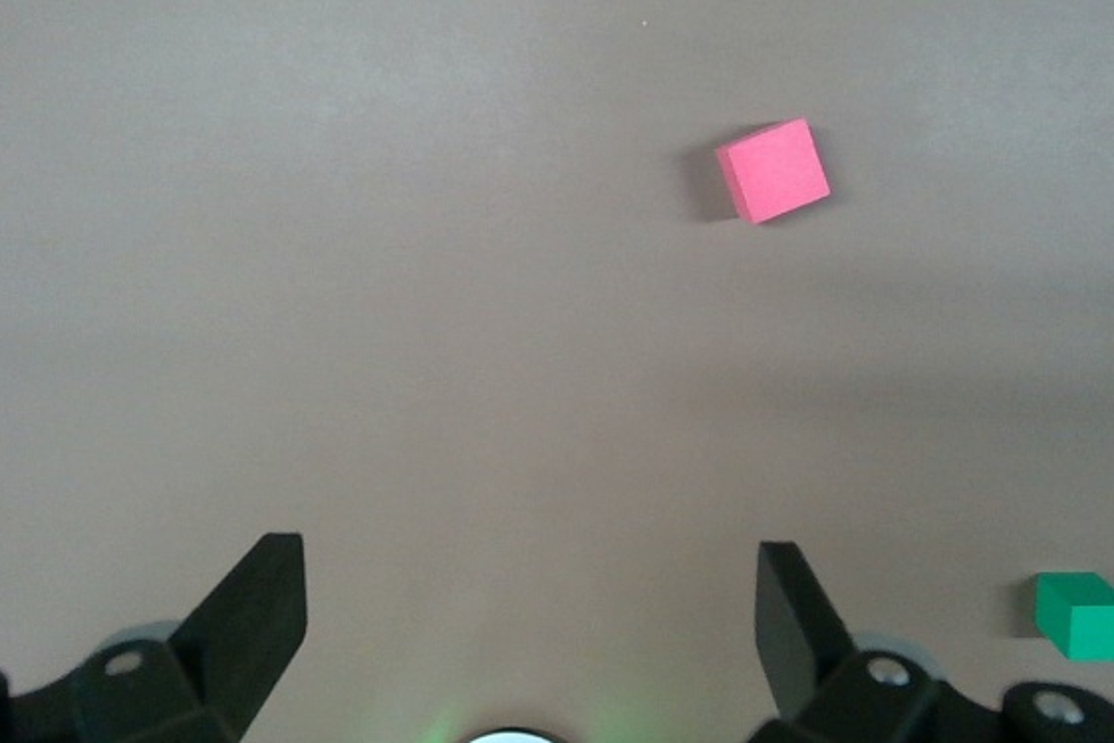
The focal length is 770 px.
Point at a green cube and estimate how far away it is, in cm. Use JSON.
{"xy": [1083, 612], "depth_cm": 61.4}
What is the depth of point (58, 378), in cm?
66.9
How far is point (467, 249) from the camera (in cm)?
63.4
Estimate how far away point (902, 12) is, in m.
0.587
